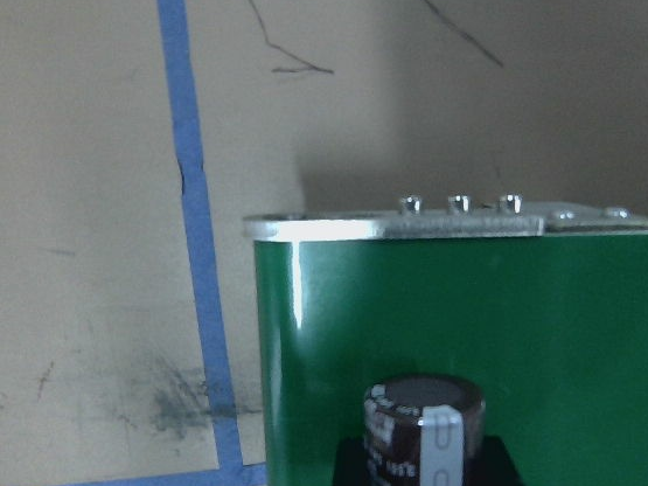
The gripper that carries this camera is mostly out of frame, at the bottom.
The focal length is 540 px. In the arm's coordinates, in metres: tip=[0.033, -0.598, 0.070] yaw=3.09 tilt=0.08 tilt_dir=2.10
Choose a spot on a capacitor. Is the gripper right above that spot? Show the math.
Capacitor: pixel (424, 419)
Spot straight below the gripper: (418, 470)
Error right in the image ≈ -0.001 m
Error up in the image ≈ 0.029 m
Image right, in the arm's axes = (cos(yaw), sin(yaw)) = (cos(3.09), sin(3.09)) = (-0.999, 0.052)
Image up, in the arm's axes = (-sin(yaw), cos(yaw)) = (-0.052, -0.999)
Move = error right × image right + error up × image up = -0.001 × (-0.999, 0.052) + 0.029 × (-0.052, -0.999) = (-0.001, -0.029) m
Goal = tip + move = (0.033, -0.598) + (-0.001, -0.029) = (0.032, -0.627) m
Distance to move = √((-0.001)² + (-0.029)²) = 0.029 m
Lined up (within 0.02 m)? 0.029 ≥ 0.02, so no
